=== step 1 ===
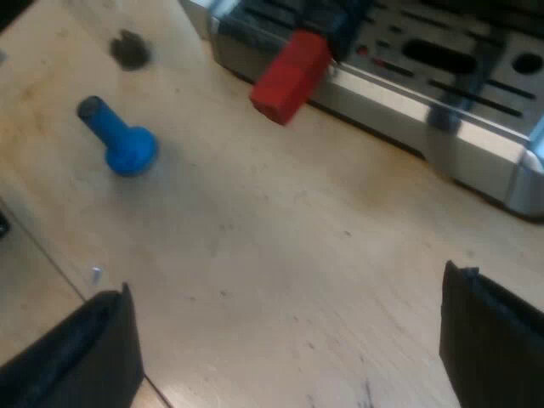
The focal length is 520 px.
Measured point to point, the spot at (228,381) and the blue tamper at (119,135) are 0.236 m apart.
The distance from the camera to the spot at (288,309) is 0.369 m.
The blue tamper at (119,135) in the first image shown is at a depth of 0.459 m.
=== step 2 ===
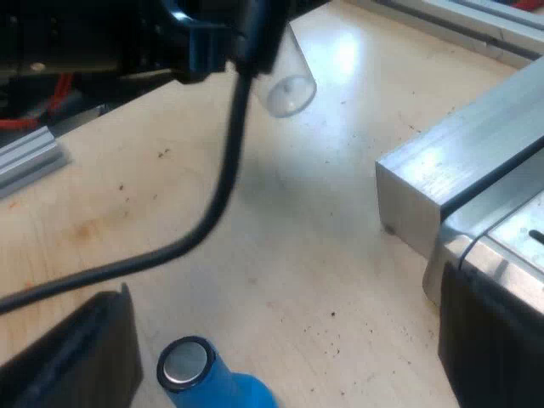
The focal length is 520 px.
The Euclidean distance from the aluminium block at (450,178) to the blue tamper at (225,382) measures 0.154 m.
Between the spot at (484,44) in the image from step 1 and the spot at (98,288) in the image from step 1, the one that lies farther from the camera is the spot at (98,288) in the image from step 1.
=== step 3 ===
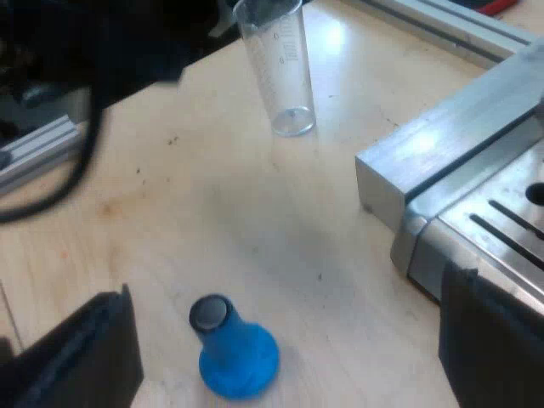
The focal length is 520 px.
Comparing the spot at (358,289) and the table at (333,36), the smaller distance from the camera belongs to the spot at (358,289).
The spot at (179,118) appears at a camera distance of 0.512 m.
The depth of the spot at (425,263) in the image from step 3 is 0.313 m.
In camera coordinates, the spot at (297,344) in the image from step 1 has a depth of 0.355 m.
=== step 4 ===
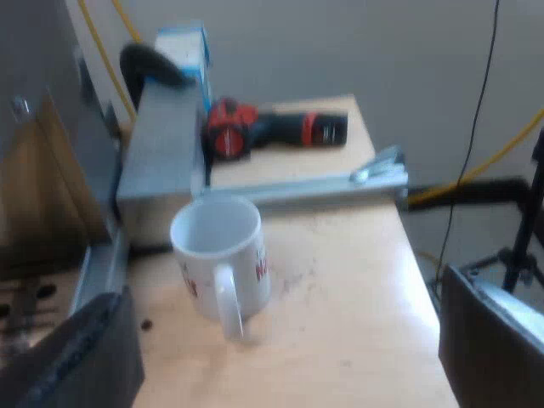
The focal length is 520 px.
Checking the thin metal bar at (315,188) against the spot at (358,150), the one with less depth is the thin metal bar at (315,188).
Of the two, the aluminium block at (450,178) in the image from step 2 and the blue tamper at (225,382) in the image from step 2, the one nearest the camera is the blue tamper.
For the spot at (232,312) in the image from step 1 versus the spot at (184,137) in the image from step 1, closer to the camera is the spot at (232,312) in the image from step 1.
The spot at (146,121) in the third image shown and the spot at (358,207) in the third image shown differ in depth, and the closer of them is the spot at (358,207) in the third image shown.
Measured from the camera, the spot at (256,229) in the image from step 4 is 0.453 m away.
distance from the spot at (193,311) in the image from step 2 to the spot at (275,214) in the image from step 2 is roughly 0.087 m
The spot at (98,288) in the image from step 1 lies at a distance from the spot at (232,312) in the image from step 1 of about 0.127 m.
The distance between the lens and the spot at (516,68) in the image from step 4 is 1.291 m.
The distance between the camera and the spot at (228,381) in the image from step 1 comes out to 0.357 m.
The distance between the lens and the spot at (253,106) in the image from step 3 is 0.501 m.
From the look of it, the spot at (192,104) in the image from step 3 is 0.523 m from the camera.
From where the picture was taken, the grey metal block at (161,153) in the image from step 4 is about 0.592 m away.
